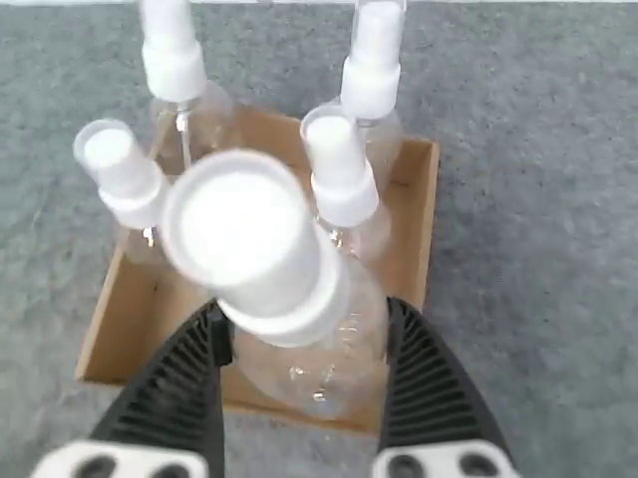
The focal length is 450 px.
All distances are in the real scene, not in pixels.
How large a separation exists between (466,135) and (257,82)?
169mm

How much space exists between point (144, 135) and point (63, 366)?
177mm

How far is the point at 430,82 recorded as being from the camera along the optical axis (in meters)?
0.354

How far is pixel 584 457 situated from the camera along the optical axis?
0.856 feet

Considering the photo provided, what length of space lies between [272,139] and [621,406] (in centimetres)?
28.1

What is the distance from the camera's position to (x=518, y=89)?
34.8 cm

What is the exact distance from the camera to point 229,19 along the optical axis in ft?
1.254

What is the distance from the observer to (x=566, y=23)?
374mm

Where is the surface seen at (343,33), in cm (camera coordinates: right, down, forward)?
(1.4, -17.3, 37.7)

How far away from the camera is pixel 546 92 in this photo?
348 millimetres

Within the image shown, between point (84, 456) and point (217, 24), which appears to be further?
point (217, 24)

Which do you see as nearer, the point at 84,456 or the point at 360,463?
the point at 84,456

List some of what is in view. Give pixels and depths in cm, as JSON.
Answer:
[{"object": "box", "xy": [424, 204], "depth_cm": 27.5}]

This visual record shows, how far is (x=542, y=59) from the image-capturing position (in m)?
0.361

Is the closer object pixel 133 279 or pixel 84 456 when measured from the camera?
pixel 84 456

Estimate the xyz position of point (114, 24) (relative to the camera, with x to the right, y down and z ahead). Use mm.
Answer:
(-182, -184, 385)

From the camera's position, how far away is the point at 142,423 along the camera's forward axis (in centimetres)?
8.6

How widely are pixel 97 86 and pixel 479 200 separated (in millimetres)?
316
